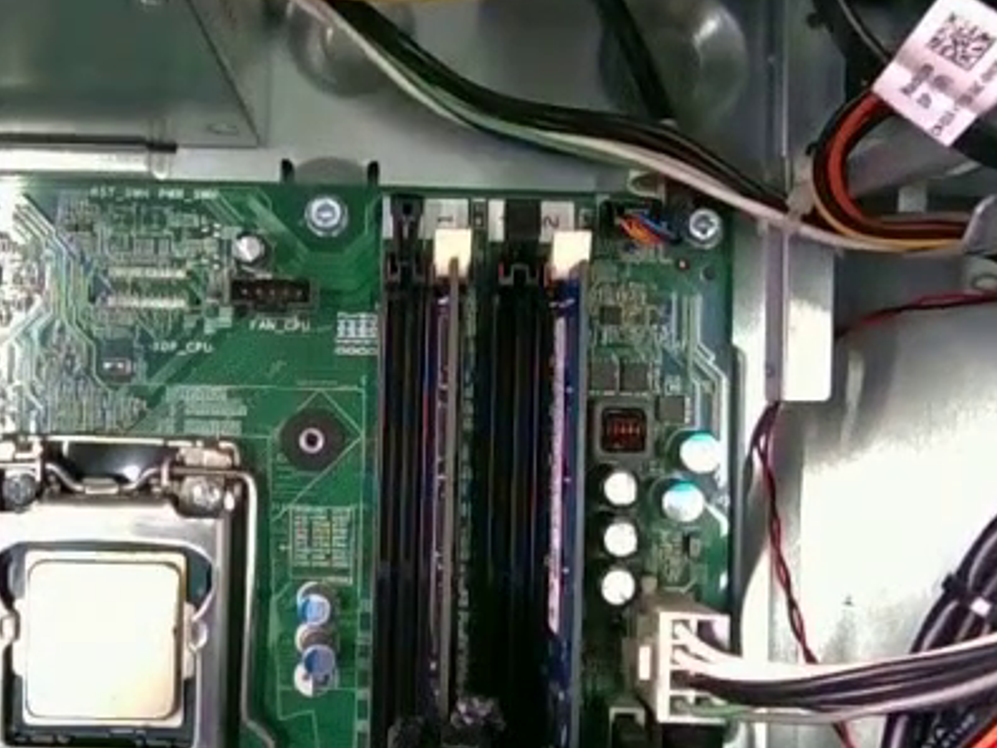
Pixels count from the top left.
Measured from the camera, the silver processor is 0.185 m away.
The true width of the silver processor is 0.031 m.
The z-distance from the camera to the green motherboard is 0.193 m.
